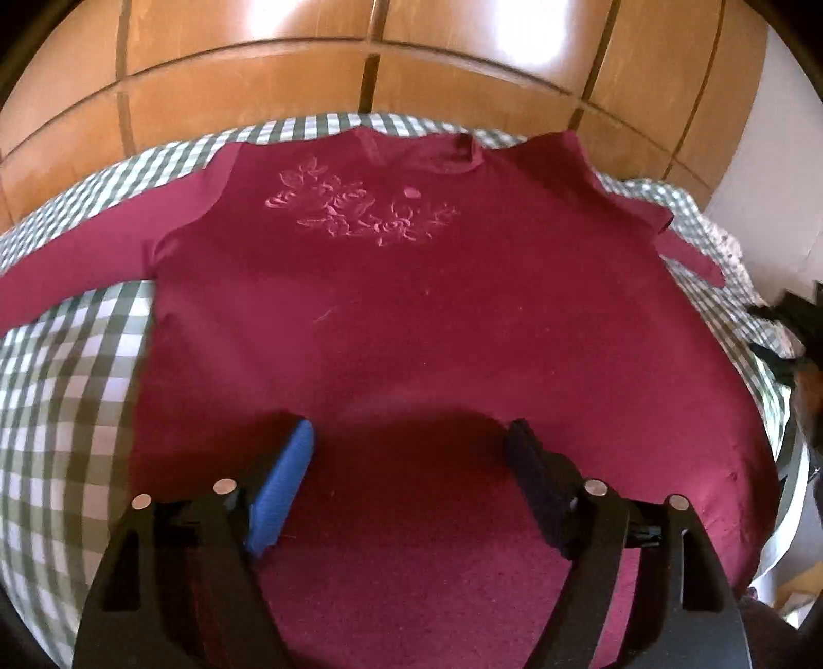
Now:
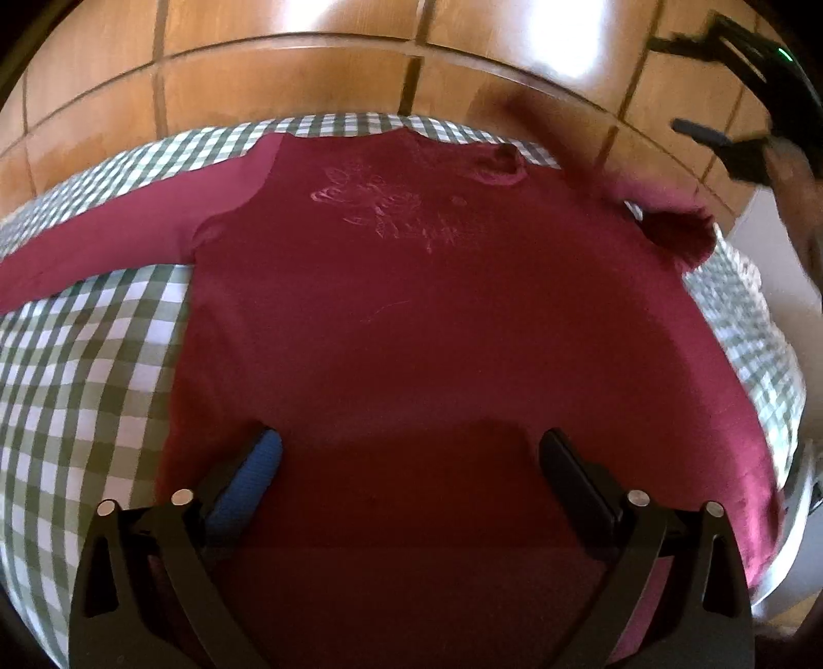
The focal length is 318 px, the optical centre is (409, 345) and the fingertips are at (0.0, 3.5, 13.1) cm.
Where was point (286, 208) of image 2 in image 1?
[242, 216]
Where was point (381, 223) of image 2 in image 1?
[334, 222]
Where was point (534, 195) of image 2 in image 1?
[492, 181]
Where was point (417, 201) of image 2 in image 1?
[371, 198]
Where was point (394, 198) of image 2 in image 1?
[348, 197]
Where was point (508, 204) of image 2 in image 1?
[464, 192]
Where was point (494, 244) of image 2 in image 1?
[450, 233]
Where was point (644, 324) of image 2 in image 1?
[617, 302]
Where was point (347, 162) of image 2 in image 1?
[302, 165]
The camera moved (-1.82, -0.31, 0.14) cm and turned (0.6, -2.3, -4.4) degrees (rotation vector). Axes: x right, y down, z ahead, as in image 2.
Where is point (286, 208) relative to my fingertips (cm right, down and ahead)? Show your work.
Same point in image 1: (242, 216)
Lens distortion: too large to triangulate
Estimated depth ≈ 18.2 cm
Right of the camera ≈ -8.0 cm
Down from the camera ≈ -8.9 cm
Offset = (right, down, depth) - fingertips = (-8.0, -8.9, 18.2) - (0.0, 3.5, 13.1) = (-8.0, -12.4, 5.1) cm
Between the fingers? no
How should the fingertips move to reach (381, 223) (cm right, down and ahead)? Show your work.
Same point in image 1: (334, 222)
Lens distortion: too large to triangulate
Estimated depth ≈ 18.7 cm
Right of the camera ≈ -1.7 cm
Down from the camera ≈ -7.6 cm
Offset = (right, down, depth) - fingertips = (-1.7, -7.6, 18.7) - (0.0, 3.5, 13.1) = (-1.7, -11.1, 5.6) cm
Between the fingers? no
